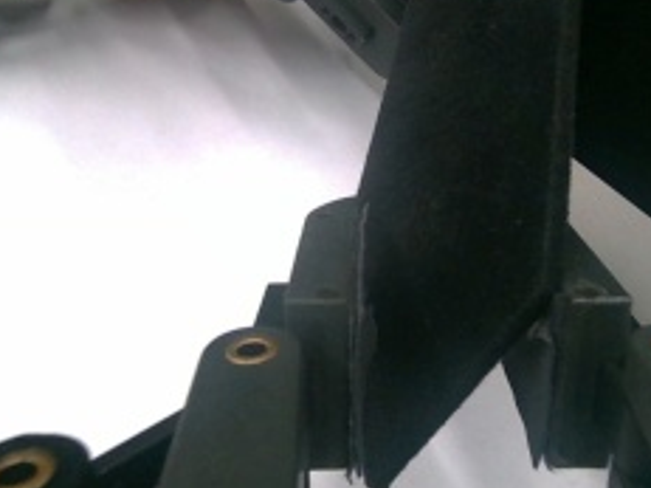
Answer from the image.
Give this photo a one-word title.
Gripper

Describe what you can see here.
Dark grey and black mechanical parts, probably a gripper, are seen close up against a bright white background.

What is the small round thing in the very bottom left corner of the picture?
It is a brass-coloured ring set in the rounded end of a dark part.

Distance from point (356, 207) to the dark strip seen at (474, 150)? Roughly is fine. Write numbers in words.
three centimetres

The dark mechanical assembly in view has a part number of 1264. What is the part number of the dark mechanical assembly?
It is 1264.

Quick one: depth of the dark strip seen at (474, 150)? Roughly is fine. Write numbers in words.
eight centimetres

Tell me by how much point (29, 32) is farther from the camera than point (229, 337). Roughly is fine. Write numbers in words.
twenty centimetres

Find the distance between point (615, 57) and the camera. Roughly is fine. Write numbers in words.
fifteen centimetres

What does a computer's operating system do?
It manages the computer's hardware and lets other programs run on it.

